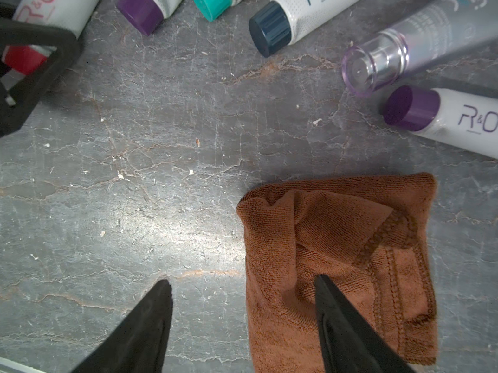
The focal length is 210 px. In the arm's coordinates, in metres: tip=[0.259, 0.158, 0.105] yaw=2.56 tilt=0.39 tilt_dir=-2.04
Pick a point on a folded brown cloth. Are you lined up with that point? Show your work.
Folded brown cloth: at (336, 243)
Where the gripper would land: (246, 251)
Gap right in the image ~ 0.059 m
Gap up in the image ~ 0.008 m
Image right, in the arm's axes = (cos(yaw), sin(yaw)) = (cos(2.56), sin(2.56)) = (-0.836, 0.549)
Image up, in the arm's axes = (-sin(yaw), cos(yaw)) = (-0.549, -0.836)
Move = gap right * image right + gap up * image up = 0.059 * (-0.836, 0.549) + 0.008 * (-0.549, -0.836) = (-0.054, 0.026) m
Target = tip + move = (0.259, 0.158) + (-0.054, 0.026) = (0.205, 0.184) m
Distance to move = sqrt((-0.054)**2 + 0.026**2) = 0.060 m
Lined up (within 0.02 m)? 0.060 >= 0.02, so no
